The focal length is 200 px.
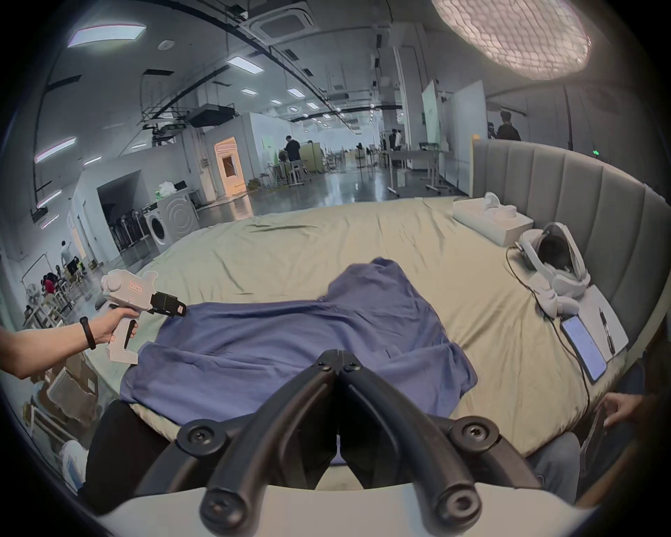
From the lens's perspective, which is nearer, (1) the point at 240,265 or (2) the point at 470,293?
(2) the point at 470,293

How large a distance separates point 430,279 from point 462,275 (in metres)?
0.09

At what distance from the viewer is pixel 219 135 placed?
5.53 meters

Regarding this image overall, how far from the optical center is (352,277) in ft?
1.46

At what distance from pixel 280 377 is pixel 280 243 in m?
0.53

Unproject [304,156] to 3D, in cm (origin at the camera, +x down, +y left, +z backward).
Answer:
(-385.3, 104.8, -608.0)

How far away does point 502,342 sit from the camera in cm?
25.0

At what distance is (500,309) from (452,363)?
19.0 cm

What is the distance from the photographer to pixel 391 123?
5.51 meters

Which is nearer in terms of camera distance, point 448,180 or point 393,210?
point 393,210

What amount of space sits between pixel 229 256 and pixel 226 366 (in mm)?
506

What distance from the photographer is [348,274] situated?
0.46 m

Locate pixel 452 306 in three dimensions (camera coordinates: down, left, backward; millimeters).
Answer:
(75, -232, -348)

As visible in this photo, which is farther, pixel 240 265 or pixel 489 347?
pixel 240 265

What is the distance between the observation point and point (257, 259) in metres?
0.64

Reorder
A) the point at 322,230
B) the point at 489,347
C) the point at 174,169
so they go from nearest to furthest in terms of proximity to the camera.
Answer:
1. the point at 489,347
2. the point at 322,230
3. the point at 174,169

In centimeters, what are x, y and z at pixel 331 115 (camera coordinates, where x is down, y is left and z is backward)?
(-540.9, 15.5, -567.6)

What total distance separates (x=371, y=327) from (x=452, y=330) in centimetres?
14.8

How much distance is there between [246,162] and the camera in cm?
608.3

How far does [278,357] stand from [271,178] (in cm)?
697.9

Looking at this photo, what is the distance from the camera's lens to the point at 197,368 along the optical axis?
28.3 cm

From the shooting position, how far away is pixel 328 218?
884 millimetres

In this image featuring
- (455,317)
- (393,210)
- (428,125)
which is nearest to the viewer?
(455,317)
